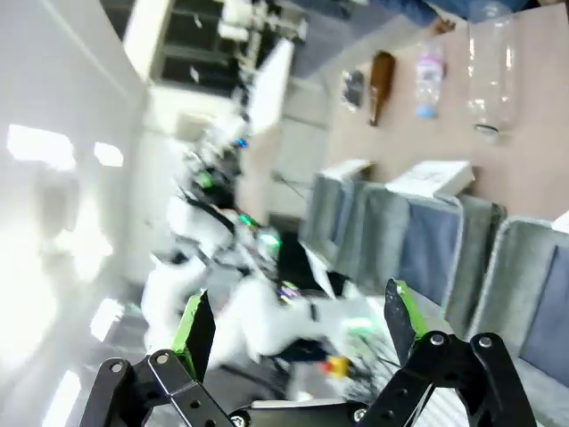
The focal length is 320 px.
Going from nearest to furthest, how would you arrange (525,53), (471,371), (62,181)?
(471,371) < (525,53) < (62,181)

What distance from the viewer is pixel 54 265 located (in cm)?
237.8

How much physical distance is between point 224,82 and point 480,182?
208.44 inches

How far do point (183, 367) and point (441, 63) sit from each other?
26.39 inches

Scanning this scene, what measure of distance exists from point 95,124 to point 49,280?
71.74 inches

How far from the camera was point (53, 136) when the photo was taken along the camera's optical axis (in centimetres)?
219.6

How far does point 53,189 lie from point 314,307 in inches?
100.85

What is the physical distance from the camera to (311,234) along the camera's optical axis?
0.96 m

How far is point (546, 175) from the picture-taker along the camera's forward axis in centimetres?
34.1

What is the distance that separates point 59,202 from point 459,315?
308.2cm

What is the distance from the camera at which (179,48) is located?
476.3 cm

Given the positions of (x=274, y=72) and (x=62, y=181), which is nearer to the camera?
(x=274, y=72)

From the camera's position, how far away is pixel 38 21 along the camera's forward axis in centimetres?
152.1

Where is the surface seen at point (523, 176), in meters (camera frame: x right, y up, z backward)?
(0.348, 0.056, -0.380)

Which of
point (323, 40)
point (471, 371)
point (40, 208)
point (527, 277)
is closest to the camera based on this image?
point (471, 371)

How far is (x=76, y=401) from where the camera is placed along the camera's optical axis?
89.93 inches

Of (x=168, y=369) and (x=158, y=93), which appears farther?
(x=158, y=93)

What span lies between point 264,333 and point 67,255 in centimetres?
270.5

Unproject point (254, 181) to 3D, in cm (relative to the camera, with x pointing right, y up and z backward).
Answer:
(-19.6, 21.1, -212.6)

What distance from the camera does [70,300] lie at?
269.2cm

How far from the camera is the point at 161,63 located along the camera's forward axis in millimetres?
4837

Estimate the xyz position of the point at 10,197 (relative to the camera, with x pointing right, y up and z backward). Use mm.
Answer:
(-1865, 119, -1642)
